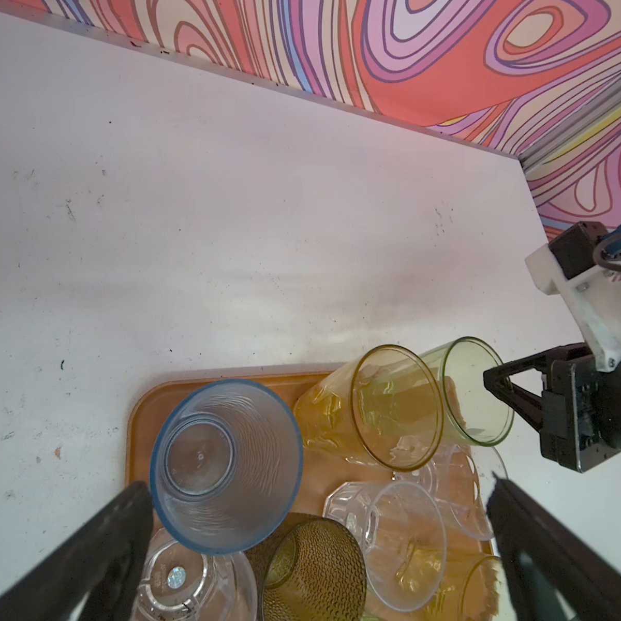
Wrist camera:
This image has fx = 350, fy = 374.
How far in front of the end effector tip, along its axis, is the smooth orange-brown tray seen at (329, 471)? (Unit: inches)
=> 7.3 inches
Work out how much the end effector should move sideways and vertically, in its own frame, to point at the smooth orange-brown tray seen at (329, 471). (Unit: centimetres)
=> right by 1.2 centimetres; down by 21.3 centimetres
